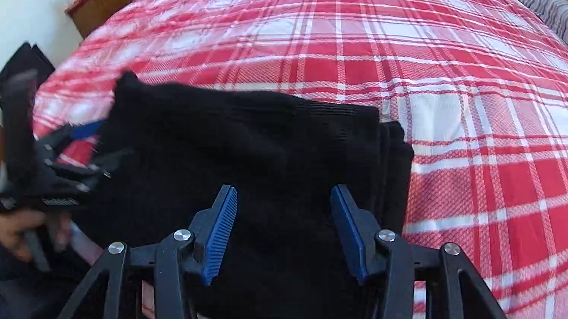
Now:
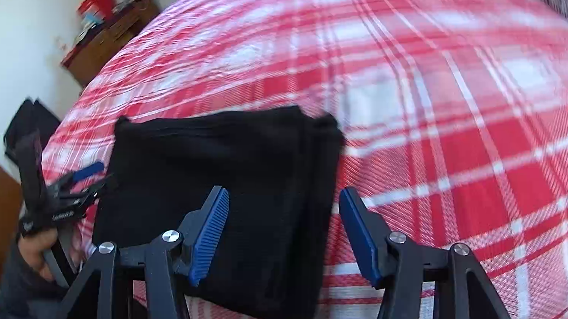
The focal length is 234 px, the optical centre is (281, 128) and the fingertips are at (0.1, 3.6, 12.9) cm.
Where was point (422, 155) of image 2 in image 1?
[483, 183]
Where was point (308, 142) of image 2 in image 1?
[386, 154]
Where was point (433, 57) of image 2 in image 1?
[487, 79]
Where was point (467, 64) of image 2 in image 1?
[517, 96]
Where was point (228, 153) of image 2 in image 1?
[275, 148]
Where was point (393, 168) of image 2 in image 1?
[457, 192]
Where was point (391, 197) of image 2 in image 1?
[455, 221]
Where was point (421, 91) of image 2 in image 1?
[481, 114]
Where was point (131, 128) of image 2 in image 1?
[135, 88]
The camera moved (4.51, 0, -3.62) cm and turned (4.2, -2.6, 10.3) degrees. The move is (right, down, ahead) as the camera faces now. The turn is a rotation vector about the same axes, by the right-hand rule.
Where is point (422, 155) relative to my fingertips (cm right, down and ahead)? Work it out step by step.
In image 1: (483, 183)
Lens distortion: too large to triangulate
Depth by eye ≈ 13.0 cm
Right of the camera ≈ 9.0 cm
Down from the camera ≈ 1.7 cm
Offset = (right, down, depth) - fingertips = (9.0, 1.7, 13.0) - (0.1, 3.6, 12.9) = (8.9, -1.9, 0.1) cm
Is that point where the fingertips would close? no
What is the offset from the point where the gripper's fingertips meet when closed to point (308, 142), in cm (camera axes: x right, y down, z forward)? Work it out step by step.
In image 1: (386, 154)
Lens distortion: small
Corrected for the turn = (386, 154) rotated by (-4.2, 2.6, -10.3) degrees = (405, 151)
Shift in x = 405 - 308 = 97 px
Pixels from centre = 405 - 281 = 124 px
Depth = (focal length · move right - pixels from centre · move ahead) / shift = (234 · 4.51 - 124 · (-3.62)) / 97 = (1055.34 - (-448.88)) / 97 = 1504.22 / 97 = 15.5 cm
Right of the camera = (x - centre x) · depth / focal length = (308 - 281) · 15.5 / 234 = 1.8 cm
Down from the camera = (y - centre y) · depth / focal length = (142 - 128) · 15.5 / 234 = 0.9 cm
Offset = (right, down, depth) - fingertips = (1.8, 0.9, 15.5) - (0.1, 3.6, 12.9) = (1.7, -2.7, 2.6) cm
Is that point where the fingertips would close? no
